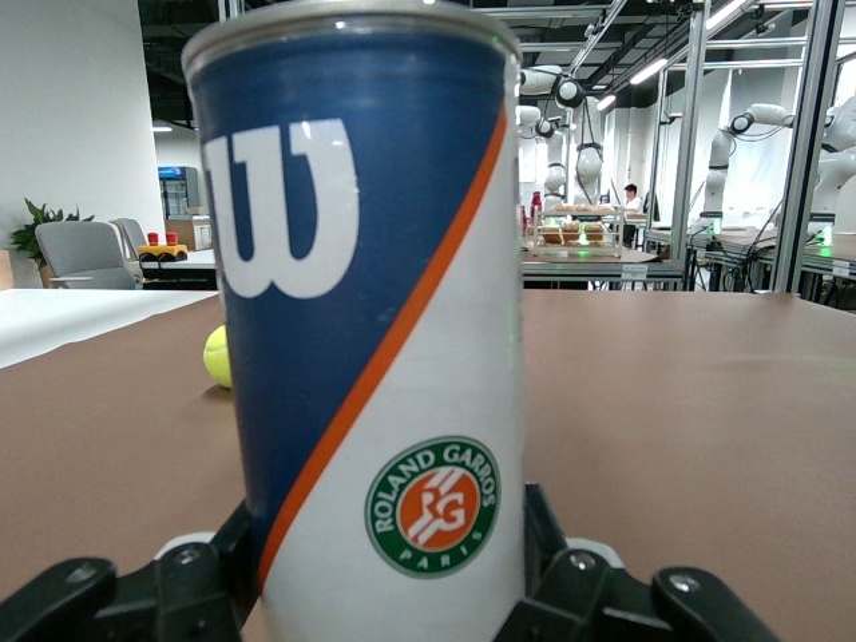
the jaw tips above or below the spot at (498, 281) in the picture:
Below.
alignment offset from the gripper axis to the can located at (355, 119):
0.3 cm to the left; 10.5 cm up.
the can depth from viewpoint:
9.1 cm.
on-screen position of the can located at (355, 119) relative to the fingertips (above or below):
Above.
